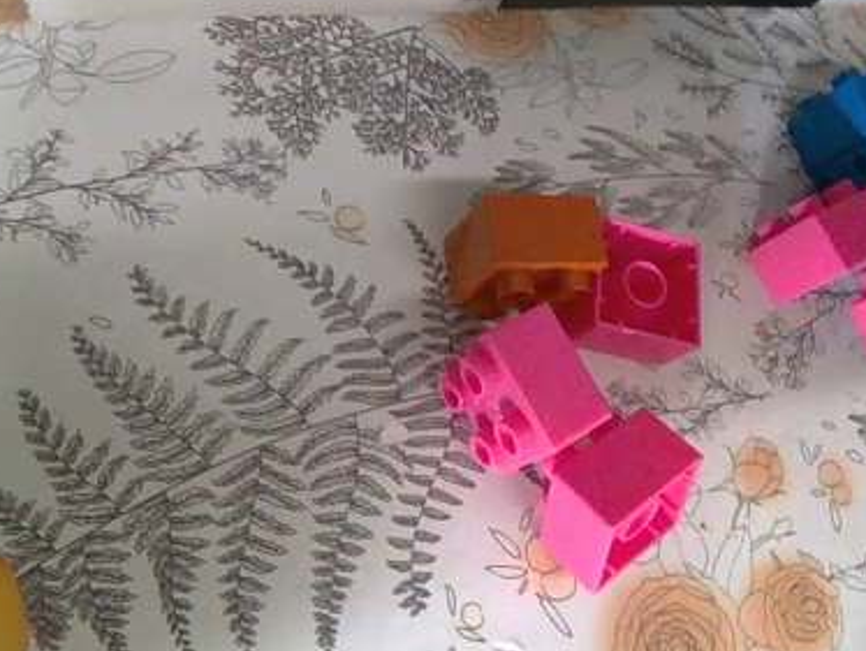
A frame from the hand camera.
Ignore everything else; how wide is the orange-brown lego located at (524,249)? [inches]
About 1.0 in.
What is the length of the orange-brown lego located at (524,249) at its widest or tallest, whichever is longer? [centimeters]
Roughly 4.2 cm at its longest.
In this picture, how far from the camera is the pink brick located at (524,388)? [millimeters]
It's roughly 207 mm from the lens.
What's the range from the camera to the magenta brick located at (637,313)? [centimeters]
It's roughly 23.6 cm from the lens.
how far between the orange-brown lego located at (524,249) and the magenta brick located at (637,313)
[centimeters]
Somewhere around 3.9 cm.
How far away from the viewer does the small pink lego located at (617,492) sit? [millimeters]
Roughly 203 mm from the viewpoint.
